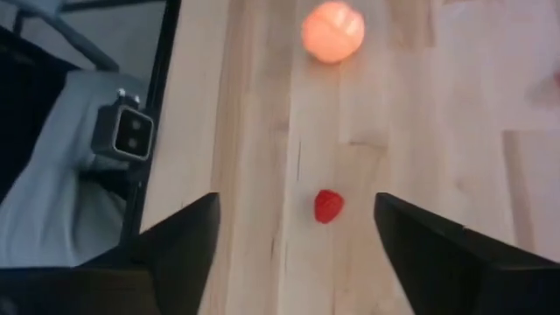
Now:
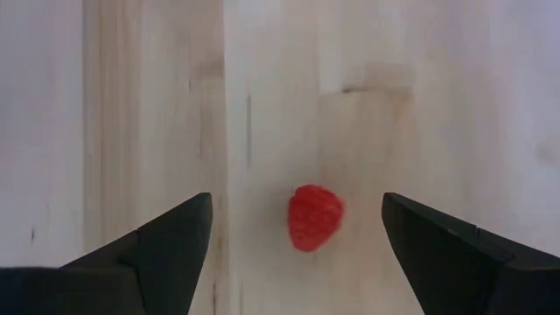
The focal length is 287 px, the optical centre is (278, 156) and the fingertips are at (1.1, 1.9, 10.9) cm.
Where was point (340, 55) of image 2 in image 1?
[350, 124]
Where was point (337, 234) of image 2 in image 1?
[339, 215]
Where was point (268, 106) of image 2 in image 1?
[309, 148]
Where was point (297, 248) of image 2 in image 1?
[318, 221]
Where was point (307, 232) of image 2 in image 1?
[323, 212]
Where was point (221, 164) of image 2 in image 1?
[283, 176]
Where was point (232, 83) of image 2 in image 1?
[292, 135]
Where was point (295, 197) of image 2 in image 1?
[318, 195]
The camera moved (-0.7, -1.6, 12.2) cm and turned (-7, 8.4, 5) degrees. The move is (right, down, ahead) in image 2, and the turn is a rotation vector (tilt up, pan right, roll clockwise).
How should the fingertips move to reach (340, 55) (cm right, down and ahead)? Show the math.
Match in image 1: (350, 124)
Lens distortion: small
Corrected for the turn = (350, 124) rotated by (7, -8.4, -5) degrees = (303, 85)
Disparity in x = 303 - 340 = -37 px
Pixels from centre = 303 - 278 = 25 px
Depth = (focal length * move right - pixels from centre * move ahead) / disparity = (287 * (-0.7) - 25 * 12.2) / (-37) = (-200.9 - 305) / (-37) = -505.9 / (-37) = 13.7 cm
Right of the camera = (x - centre x) * depth / focal length = (340 - 278) * 13.7 / 287 = 3.0 cm
Down from the camera = (y - centre y) * depth / focal length = (55 - 156) * 13.7 / 287 = -4.8 cm
Offset = (right, down, depth) - fingertips = (3.0, -4.8, 13.7) - (1.1, 1.9, 10.9) = (1.9, -6.7, 2.8) cm
Between the fingers? no
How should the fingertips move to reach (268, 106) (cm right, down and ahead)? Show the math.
Match in image 1: (309, 148)
Lens distortion: small
Corrected for the turn = (309, 148) rotated by (7, -8.4, -5) degrees = (265, 112)
Disparity in y = 112 - 106 = 6 px, too small to triangulate
Depth: about 13.7 cm
Right of the camera = (x - centre x) * depth / focal length = (268 - 278) * 13.7 / 287 = -0.5 cm
Down from the camera = (y - centre y) * depth / focal length = (106 - 156) * 13.7 / 287 = -2.4 cm
Offset = (right, down, depth) - fingertips = (-0.5, -2.4, 13.7) - (1.1, 1.9, 10.9) = (-1.6, -4.3, 2.8) cm
Between the fingers? no
